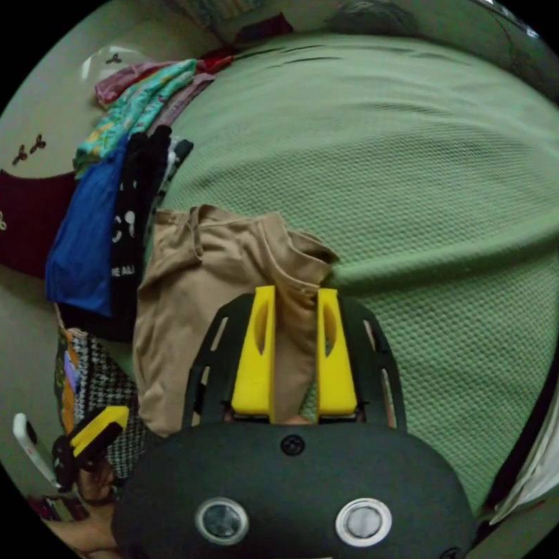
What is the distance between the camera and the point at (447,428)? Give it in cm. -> In camera coordinates, the point at (447,428) has a depth of 11.7 cm.
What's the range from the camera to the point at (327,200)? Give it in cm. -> The distance from the camera to the point at (327,200) is 23.1 cm.
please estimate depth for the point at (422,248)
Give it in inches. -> The z-distance from the camera to the point at (422,248) is 6.9 in.
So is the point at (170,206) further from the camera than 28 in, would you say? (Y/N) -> N
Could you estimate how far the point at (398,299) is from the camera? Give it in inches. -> The z-distance from the camera to the point at (398,299) is 6.8 in.
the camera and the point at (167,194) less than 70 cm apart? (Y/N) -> Y
